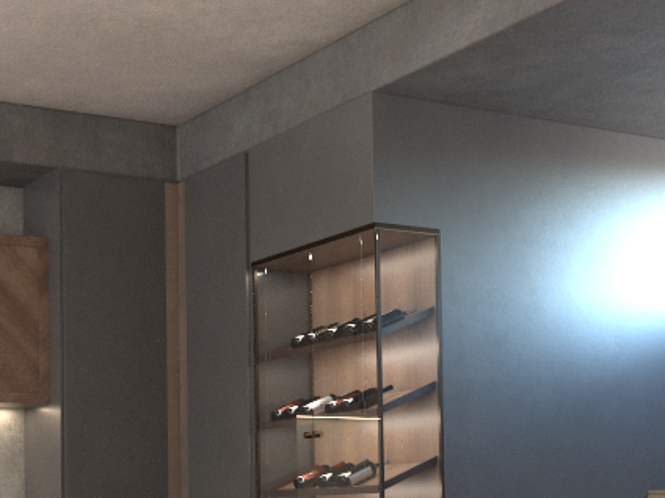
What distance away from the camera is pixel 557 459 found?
636 centimetres

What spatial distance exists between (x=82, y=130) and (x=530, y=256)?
2386mm

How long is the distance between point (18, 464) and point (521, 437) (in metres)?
2.67

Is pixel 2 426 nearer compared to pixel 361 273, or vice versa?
pixel 361 273

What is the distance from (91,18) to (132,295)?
1.73 metres

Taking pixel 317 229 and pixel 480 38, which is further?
pixel 317 229

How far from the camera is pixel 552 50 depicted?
225 inches

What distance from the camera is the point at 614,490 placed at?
6.52m

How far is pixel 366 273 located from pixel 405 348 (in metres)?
0.36

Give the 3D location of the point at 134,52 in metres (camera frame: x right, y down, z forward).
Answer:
(-0.90, -0.88, 6.37)

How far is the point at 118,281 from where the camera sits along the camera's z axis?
7.14 meters

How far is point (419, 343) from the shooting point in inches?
237

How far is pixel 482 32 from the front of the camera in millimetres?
5539

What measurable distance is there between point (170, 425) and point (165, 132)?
61.6 inches

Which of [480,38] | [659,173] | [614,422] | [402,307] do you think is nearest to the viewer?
[480,38]

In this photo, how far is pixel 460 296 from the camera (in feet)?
20.3

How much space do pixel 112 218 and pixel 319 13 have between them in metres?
1.77

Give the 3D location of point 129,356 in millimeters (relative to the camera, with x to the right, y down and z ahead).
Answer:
(-1042, 545, 7098)

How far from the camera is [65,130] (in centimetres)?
714

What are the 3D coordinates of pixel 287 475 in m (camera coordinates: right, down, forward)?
(-0.20, 1.04, 6.37)

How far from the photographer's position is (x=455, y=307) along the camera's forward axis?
20.2ft

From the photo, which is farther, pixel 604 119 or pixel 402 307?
pixel 604 119

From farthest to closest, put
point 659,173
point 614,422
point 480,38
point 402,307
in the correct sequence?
point 659,173, point 614,422, point 402,307, point 480,38
